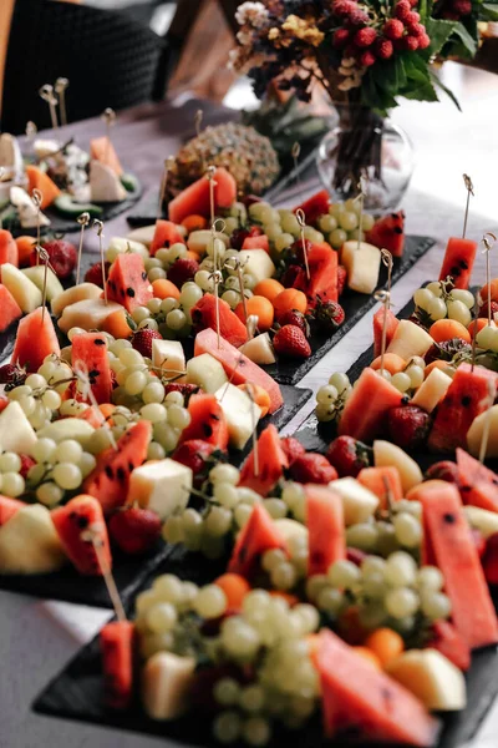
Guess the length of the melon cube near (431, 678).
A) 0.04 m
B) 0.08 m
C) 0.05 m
C) 0.05 m
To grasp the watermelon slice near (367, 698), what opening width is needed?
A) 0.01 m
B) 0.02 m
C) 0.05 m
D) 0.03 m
C) 0.05 m
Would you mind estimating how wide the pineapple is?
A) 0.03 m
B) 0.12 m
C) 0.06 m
B) 0.12 m
